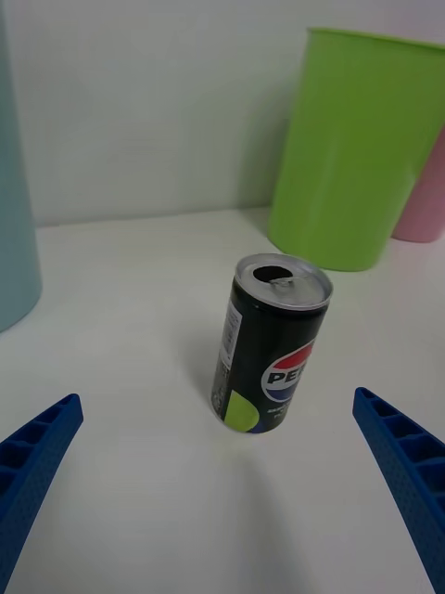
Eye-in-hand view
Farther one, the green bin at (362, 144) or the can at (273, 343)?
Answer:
green bin
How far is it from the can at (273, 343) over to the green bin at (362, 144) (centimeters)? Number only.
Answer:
25.7
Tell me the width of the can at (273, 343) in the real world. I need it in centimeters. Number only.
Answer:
4.9
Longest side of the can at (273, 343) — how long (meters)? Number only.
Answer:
0.113
